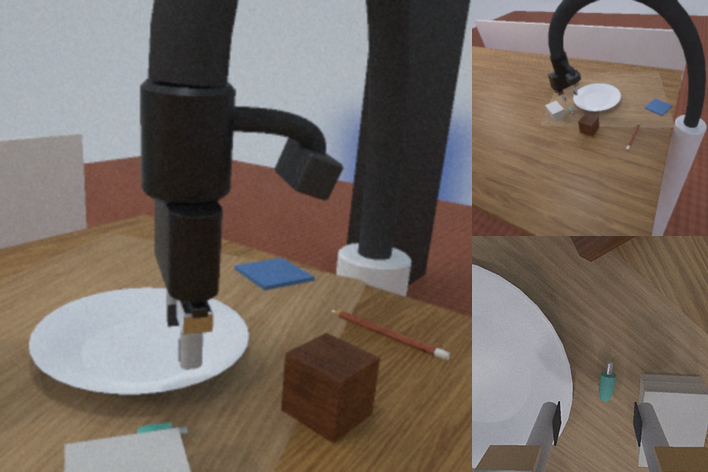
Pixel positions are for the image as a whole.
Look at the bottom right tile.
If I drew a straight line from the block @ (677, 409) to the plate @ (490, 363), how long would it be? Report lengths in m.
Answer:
0.154m
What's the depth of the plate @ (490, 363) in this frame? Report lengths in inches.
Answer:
7.7in
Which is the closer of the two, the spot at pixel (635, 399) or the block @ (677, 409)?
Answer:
the block @ (677, 409)
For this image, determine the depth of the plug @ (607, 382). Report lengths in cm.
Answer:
17.7cm
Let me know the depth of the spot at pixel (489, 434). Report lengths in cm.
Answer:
21.5cm
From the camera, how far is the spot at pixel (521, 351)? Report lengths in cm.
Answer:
18.8cm
